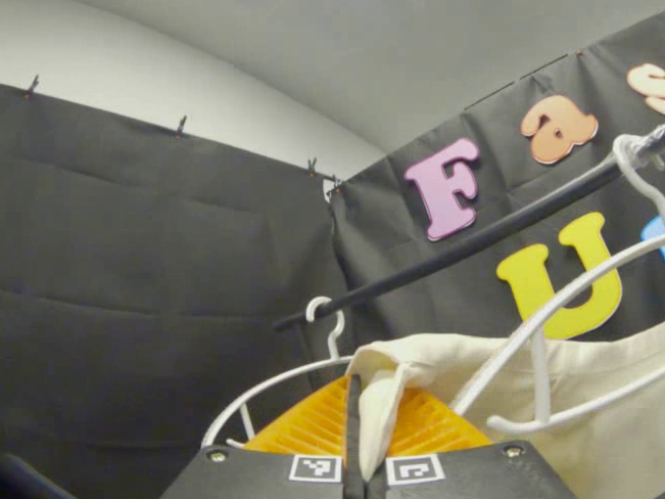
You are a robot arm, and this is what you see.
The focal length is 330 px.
I need the actual distance from the black rail seen at (529, 214) to pixel (461, 19), not the on-screen one.
7.3 feet.
Estimate the real-world distance between pixel (442, 201) and pixel (294, 0).
5.7 feet.
In this picture, how far from the camera is pixel (442, 201)?
3.6 feet.
What's the depth of the black rail seen at (529, 214) in this frame?
0.8 feet.
